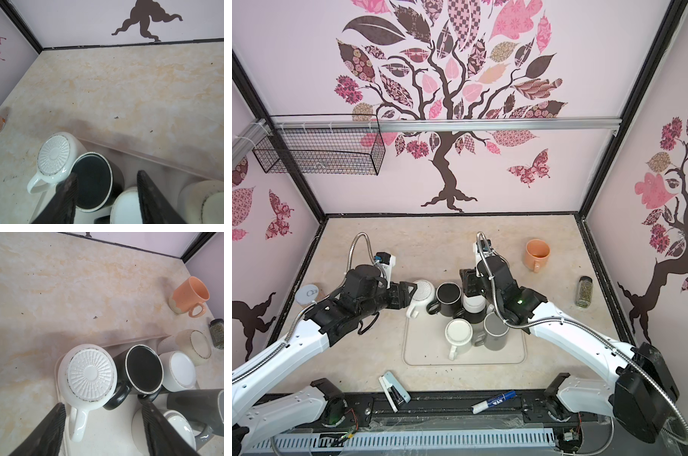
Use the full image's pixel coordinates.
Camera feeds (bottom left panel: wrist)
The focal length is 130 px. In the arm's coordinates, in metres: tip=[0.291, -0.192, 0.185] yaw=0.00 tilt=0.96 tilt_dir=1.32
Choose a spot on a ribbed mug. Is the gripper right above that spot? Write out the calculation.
Ribbed mug: at (89, 376)
Where the gripper would land: (80, 407)
Gap right in the picture ≈ 0.011 m
Gap up in the picture ≈ 0.038 m
Picture right, in the arm's axes = (cos(yaw), sin(yaw)) = (cos(0.00), sin(0.00)) = (1.000, 0.000)
Picture up, in the arm's axes = (-sin(yaw), cos(yaw)) = (0.000, 1.000)
Move = gap right * picture right + gap up * picture up = 0.011 * (1.000, 0.000) + 0.038 * (0.000, 1.000) = (0.011, 0.038) m
Target = tip + move = (0.291, -0.192) + (0.011, 0.038) = (0.302, -0.154) m
Length of the move = sqrt(0.011^2 + 0.038^2) = 0.040 m
Lined up (within 0.02 m)? 0.040 >= 0.02, so no
